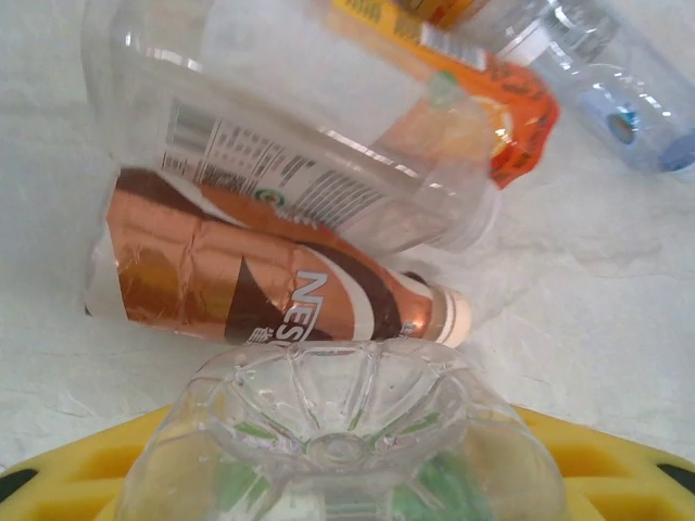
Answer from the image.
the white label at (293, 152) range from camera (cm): 14.3
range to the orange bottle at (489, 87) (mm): 194
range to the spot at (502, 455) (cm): 6.6
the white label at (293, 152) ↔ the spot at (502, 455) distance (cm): 11.0
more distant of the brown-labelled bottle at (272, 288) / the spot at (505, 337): spot at (505, 337)
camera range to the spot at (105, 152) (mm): 188
